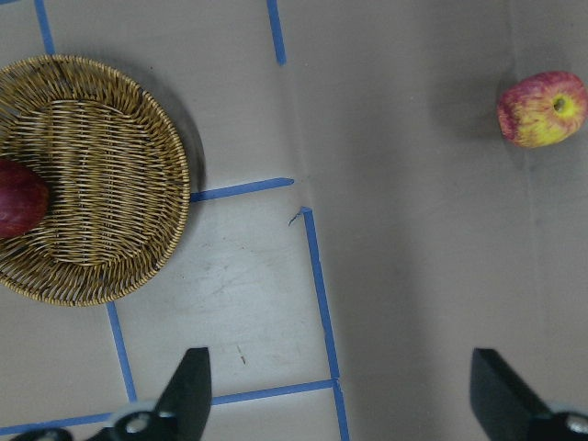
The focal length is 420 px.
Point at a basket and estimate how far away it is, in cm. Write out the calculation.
Position in the image: (78, 121)
Edge pixels: (95, 62), (95, 304)
Span in the image = 304 - 62 = 242 px
Physical span ≈ 24.3 cm
Distance from the camera = focal length * physical span / span in the image = 420 * 24.3 / 242 = 42.2 cm
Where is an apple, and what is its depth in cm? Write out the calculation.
Position in the image: (544, 109)
Edge pixels: (536, 74), (551, 144)
Span in the image = sqrt((551 - 536)^2 + (144 - 74)^2) = 72 px
Physical span ≈ 6.6 cm
Distance from the camera = focal length * physical span / span in the image = 420 * 6.6 / 72 = 38.5 cm
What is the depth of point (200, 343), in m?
0.485
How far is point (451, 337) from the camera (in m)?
0.478
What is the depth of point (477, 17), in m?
0.437
